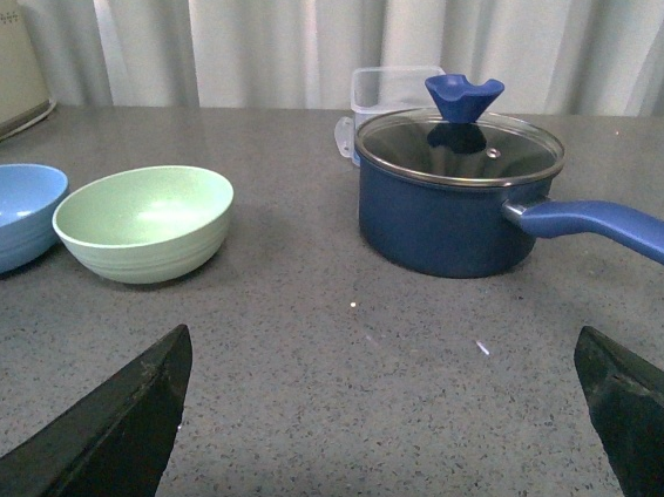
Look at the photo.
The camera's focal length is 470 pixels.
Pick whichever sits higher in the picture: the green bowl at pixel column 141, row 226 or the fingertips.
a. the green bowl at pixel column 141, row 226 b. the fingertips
a
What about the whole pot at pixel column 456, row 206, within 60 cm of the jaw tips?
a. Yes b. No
a
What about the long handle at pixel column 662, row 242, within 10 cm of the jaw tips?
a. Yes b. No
b
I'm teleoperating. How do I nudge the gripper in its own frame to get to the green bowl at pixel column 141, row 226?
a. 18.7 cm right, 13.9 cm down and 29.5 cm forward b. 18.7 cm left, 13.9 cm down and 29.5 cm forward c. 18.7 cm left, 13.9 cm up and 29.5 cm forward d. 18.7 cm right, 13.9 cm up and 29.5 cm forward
b
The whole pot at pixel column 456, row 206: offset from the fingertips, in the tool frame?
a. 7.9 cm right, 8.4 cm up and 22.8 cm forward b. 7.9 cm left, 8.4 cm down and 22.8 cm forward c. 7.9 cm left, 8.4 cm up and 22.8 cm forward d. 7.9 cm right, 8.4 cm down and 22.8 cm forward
d
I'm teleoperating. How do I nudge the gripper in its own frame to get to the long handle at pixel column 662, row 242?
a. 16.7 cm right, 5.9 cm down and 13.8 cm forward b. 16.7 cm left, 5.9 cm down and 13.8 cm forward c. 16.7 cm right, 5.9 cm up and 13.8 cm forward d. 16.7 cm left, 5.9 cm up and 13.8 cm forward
a
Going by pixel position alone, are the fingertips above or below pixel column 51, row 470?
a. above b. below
a
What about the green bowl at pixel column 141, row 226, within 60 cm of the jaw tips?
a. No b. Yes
b
